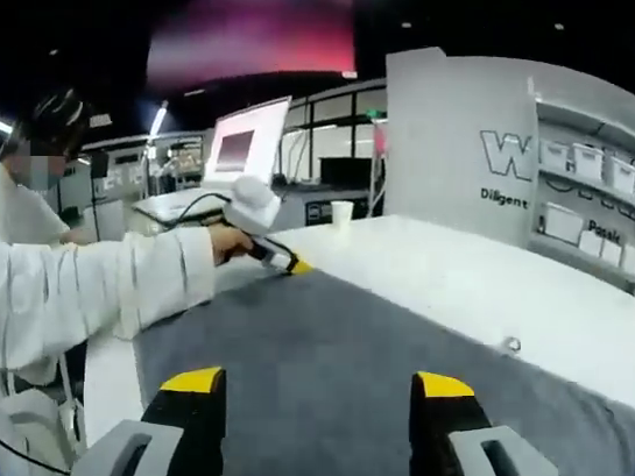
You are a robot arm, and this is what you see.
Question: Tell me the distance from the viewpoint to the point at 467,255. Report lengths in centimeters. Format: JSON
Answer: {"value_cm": 47.7}

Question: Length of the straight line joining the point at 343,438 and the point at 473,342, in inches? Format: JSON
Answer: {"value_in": 7.3}

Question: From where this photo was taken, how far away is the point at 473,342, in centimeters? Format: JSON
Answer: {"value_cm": 21.8}

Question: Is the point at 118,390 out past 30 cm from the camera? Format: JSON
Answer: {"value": false}

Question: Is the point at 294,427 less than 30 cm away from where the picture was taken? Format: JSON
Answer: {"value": true}

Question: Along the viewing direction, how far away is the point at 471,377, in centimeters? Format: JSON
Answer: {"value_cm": 17.2}

